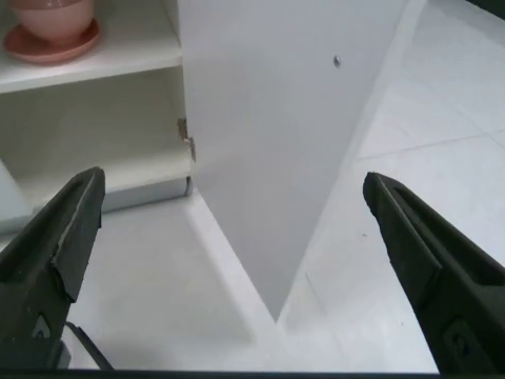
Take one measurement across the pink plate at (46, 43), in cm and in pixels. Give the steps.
Actual size ≈ 16.3 cm
Edges: (3, 46), (98, 40)
Size in the image = √((98 - 3)² + (46 - 40)²) = 95 px
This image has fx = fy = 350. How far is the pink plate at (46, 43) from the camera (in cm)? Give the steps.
Depth = focal length · actual size / size in the image = 350 · 16.3 / 95 = 60.1 cm
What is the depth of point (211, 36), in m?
0.47
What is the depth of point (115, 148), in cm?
84.3
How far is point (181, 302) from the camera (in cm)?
73.9
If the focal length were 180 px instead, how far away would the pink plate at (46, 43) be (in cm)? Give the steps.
Depth = focal length · actual size / size in the image = 180 · 16.3 / 95 = 30.9 cm
